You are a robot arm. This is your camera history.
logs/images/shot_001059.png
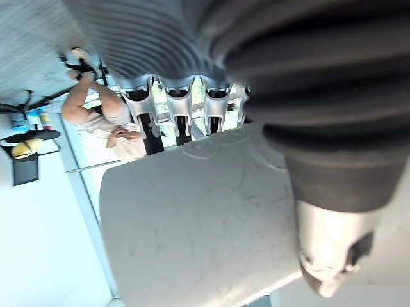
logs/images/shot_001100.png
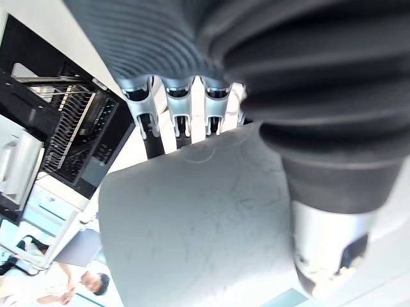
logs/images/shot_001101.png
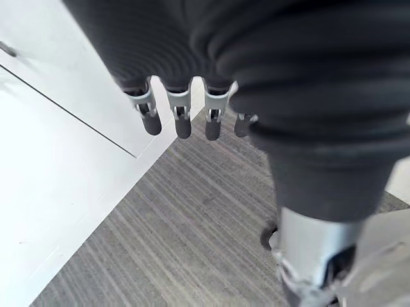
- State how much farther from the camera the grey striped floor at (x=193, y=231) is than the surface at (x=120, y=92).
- 8.1 cm
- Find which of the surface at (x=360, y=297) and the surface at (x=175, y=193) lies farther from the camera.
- The surface at (x=175, y=193)
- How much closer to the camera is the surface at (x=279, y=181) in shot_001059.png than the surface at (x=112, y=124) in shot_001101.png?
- 42.1 cm
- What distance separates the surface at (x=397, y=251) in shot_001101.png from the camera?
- 15.5 cm
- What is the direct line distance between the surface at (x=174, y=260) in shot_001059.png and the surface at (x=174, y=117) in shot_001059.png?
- 11.5 cm
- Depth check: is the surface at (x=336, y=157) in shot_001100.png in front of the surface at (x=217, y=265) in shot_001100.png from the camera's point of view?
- Yes
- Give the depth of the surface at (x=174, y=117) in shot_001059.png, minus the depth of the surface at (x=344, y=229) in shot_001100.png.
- 9.8 cm
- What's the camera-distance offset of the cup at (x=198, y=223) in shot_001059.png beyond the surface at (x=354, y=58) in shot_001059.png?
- 3.6 cm
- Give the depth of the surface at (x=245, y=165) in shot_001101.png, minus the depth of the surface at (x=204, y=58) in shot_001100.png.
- 52.1 cm
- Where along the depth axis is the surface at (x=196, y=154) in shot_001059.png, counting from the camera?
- 9.3 cm
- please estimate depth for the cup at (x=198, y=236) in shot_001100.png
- 7.9 cm
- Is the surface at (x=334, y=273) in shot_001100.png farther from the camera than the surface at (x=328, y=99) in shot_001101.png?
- Yes
